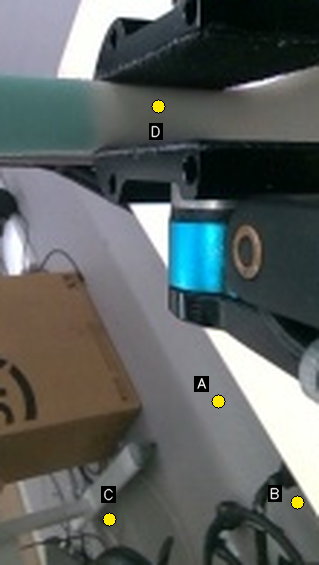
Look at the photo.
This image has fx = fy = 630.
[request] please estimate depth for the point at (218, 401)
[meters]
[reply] 1.61 m
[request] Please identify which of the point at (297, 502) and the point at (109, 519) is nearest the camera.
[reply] The point at (297, 502)
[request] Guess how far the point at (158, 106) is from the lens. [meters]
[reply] 0.10 m
